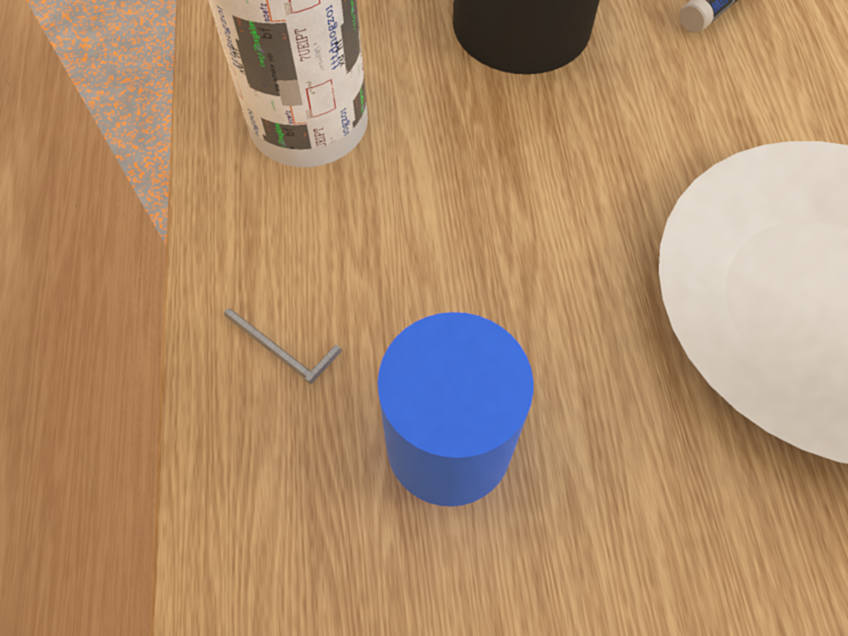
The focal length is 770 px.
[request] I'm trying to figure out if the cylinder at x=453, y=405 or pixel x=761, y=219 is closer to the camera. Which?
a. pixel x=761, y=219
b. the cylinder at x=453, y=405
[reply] b. the cylinder at x=453, y=405
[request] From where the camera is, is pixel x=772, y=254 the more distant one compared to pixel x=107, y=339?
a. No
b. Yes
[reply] a. No
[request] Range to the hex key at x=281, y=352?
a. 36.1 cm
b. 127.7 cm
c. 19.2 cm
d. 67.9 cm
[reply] a. 36.1 cm
